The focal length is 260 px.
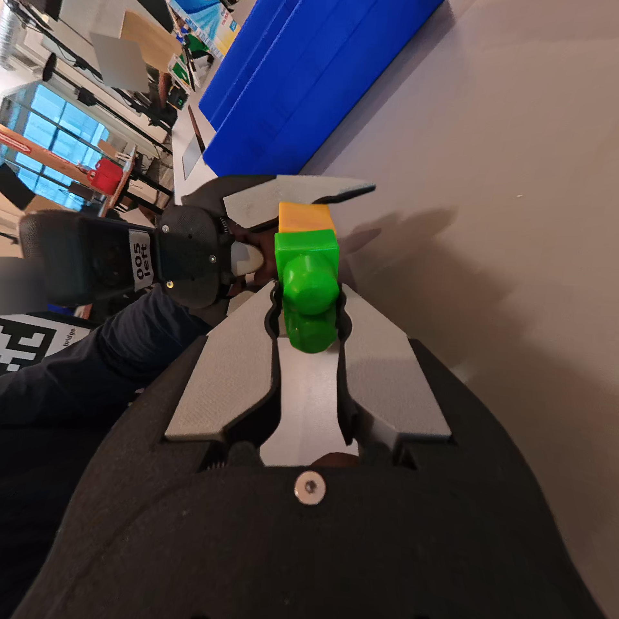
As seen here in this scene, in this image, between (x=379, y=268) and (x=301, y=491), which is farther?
(x=379, y=268)

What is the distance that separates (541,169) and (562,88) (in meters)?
0.055

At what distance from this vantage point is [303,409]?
210 mm

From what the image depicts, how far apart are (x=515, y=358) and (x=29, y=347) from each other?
989 millimetres

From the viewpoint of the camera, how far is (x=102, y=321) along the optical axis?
165.9 centimetres

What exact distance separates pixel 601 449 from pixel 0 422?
55.4 centimetres

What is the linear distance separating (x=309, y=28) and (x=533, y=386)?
1.062 ft

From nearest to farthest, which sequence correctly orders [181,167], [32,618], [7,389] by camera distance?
[32,618], [7,389], [181,167]

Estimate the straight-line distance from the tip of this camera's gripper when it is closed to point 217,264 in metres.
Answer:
0.076

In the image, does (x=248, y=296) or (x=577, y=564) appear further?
(x=248, y=296)

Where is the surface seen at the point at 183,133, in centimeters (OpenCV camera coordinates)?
(-52.1, -73.1, 107.8)

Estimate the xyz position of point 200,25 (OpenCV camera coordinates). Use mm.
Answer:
(-246, -642, 588)

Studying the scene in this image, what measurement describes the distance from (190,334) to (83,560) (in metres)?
0.310

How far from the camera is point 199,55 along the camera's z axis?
1.143 meters

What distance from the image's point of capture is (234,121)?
0.264 m

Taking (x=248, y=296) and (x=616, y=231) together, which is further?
(x=248, y=296)

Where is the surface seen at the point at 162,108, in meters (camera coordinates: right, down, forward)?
(-1.192, -1.628, 2.100)

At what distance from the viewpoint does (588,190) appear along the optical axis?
13.2 cm

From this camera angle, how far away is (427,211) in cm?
19.1

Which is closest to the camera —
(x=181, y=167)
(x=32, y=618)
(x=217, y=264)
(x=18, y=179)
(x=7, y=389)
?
(x=32, y=618)

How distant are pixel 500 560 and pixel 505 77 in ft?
0.889

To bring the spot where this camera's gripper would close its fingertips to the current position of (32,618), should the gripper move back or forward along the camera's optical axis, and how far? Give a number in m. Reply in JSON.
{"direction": "back", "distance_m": 0.114}

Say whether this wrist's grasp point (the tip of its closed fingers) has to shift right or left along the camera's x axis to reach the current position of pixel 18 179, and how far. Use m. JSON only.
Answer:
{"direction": "left", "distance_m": 2.017}

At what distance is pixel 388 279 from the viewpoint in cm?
19.5

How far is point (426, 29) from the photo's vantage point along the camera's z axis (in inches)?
10.08

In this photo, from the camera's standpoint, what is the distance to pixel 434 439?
63 millimetres

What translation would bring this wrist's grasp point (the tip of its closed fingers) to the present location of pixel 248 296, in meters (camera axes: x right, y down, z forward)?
(-0.044, 0.005, 0.037)
